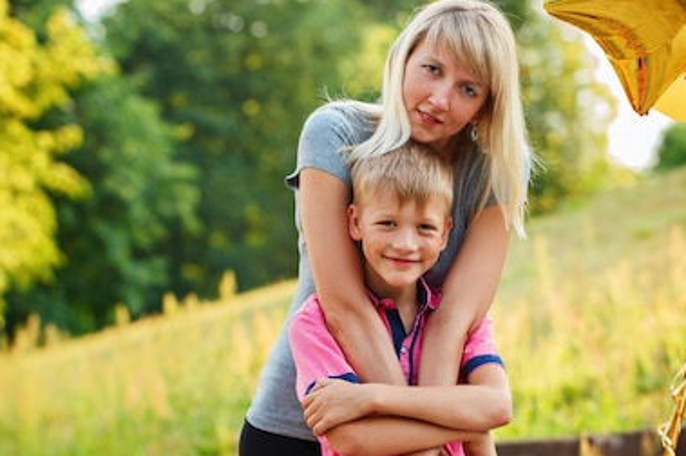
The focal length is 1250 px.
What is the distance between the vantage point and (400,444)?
7.45ft

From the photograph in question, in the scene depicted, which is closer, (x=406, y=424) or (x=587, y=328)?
(x=406, y=424)

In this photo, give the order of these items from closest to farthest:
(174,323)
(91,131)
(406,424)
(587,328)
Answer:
(406,424) < (587,328) < (174,323) < (91,131)

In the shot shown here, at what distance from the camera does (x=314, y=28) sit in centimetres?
2659

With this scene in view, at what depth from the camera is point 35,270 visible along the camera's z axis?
17.1m

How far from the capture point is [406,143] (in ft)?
7.88

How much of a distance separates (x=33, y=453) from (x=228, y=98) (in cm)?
2006

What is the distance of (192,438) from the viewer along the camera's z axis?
6.03 meters

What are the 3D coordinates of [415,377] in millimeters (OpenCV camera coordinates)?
(140, 289, 2422)

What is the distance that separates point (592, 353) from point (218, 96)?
21335mm

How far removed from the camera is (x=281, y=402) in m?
2.57

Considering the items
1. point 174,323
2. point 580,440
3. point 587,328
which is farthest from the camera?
point 174,323

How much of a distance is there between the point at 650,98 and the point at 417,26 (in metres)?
0.48

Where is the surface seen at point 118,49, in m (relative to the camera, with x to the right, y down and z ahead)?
(-3.90, -3.10, 21.59)

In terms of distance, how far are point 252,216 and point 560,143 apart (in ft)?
22.5

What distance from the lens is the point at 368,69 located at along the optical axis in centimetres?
2353

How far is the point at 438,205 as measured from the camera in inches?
93.2

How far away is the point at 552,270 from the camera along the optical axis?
308 inches

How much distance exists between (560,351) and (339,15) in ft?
77.1

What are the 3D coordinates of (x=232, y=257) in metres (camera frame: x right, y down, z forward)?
(-2.21, 0.60, 25.05)

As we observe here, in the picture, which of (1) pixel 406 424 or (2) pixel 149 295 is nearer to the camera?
(1) pixel 406 424

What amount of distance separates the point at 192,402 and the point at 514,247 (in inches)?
156

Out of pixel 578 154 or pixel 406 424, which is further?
pixel 578 154
